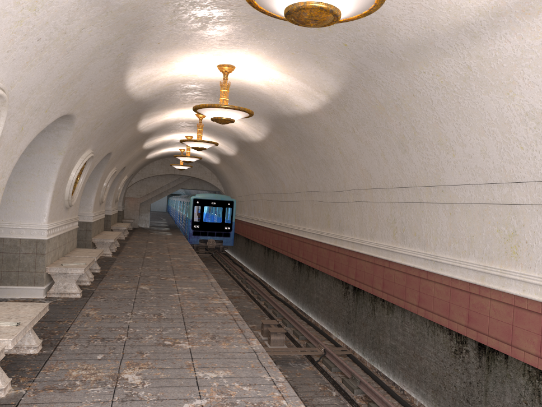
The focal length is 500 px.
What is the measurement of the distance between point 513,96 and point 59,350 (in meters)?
5.47

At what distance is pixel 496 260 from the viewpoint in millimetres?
5680

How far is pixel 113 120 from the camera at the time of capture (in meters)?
9.65

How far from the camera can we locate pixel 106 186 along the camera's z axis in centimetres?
1524

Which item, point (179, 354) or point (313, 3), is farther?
point (179, 354)

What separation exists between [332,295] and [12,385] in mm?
7596

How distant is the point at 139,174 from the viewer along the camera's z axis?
87.0 ft

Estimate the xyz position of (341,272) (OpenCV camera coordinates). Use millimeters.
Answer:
(1485, 1450, 10381)

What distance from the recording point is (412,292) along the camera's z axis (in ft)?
24.6

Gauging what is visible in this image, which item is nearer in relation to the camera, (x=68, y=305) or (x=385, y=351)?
(x=68, y=305)

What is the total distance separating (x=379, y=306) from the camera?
28.9ft

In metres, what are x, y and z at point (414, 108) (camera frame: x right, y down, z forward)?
(1.82, -1.20, 6.28)

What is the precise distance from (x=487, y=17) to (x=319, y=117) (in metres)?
4.87

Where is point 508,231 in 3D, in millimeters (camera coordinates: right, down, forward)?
(2630, 314, 5475)

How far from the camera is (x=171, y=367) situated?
5.24 meters

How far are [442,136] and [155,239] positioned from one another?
16.6 metres

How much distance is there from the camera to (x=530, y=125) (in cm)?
472

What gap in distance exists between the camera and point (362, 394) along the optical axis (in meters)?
7.56

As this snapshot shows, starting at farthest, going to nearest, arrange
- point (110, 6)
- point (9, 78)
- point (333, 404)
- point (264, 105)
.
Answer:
1. point (264, 105)
2. point (333, 404)
3. point (110, 6)
4. point (9, 78)

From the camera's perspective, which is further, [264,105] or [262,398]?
[264,105]

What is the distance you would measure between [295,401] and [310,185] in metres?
7.93

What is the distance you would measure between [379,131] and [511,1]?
3.60 metres

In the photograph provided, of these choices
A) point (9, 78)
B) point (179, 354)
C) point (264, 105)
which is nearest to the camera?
point (9, 78)
